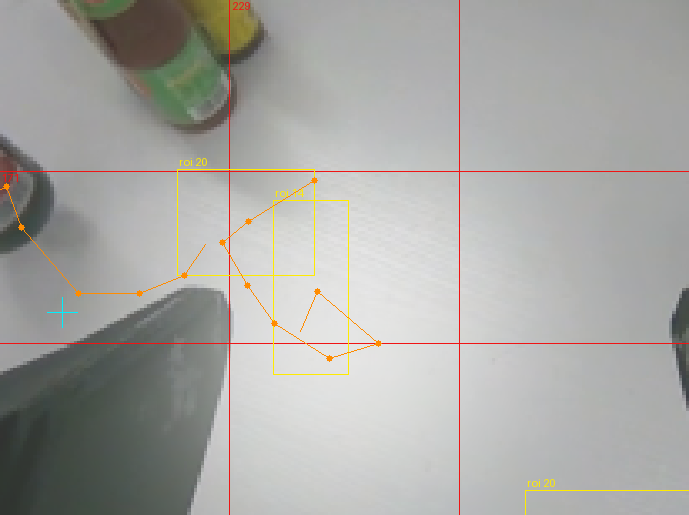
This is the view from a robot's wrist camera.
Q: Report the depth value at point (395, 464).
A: I'd estimate 43.3 cm.
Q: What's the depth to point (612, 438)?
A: Looks like 41.0 cm.
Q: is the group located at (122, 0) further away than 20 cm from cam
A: Yes
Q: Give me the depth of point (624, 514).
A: I'd estimate 39.8 cm.
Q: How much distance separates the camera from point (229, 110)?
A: About 52.2 cm from the camera.
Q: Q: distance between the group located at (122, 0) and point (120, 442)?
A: About 34.7 cm.
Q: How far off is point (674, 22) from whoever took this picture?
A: About 47.3 cm.
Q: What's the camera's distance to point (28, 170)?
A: It's about 47.0 cm away.
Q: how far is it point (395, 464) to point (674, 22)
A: Somewhere around 32.2 cm.
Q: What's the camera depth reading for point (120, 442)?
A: Roughly 11.2 cm.
